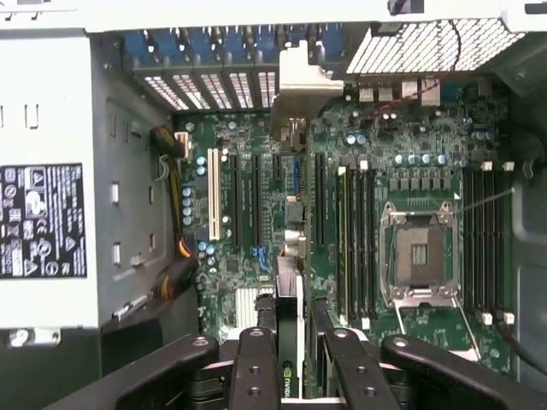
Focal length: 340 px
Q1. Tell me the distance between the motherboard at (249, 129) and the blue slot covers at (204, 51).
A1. 4.7 inches

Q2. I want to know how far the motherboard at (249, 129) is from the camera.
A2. 12.9 inches

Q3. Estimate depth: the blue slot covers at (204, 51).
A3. 8.3 inches

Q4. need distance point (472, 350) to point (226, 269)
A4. 9.0 inches

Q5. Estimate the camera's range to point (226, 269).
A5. 12.9 inches

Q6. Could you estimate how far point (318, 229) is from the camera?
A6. 12.8 inches

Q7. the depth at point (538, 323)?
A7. 11.7 inches

